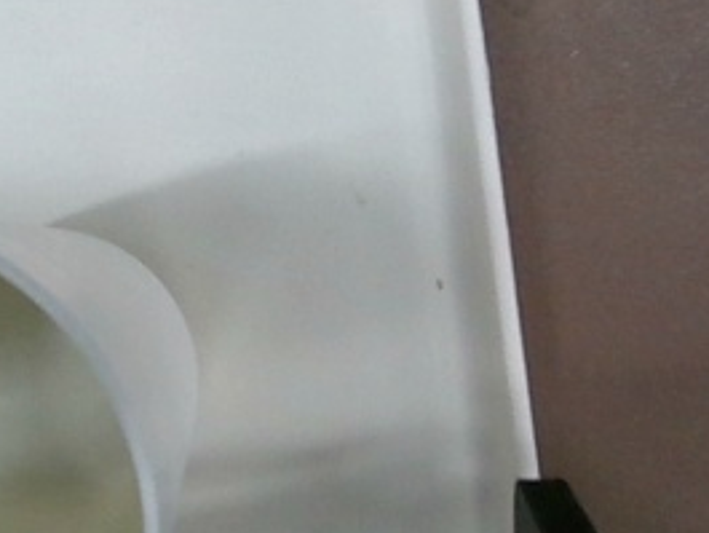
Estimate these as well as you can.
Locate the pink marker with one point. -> Not in view
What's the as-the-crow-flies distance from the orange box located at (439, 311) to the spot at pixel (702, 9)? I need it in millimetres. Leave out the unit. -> Not in the image
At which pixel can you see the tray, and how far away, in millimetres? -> (298, 12), 193 mm
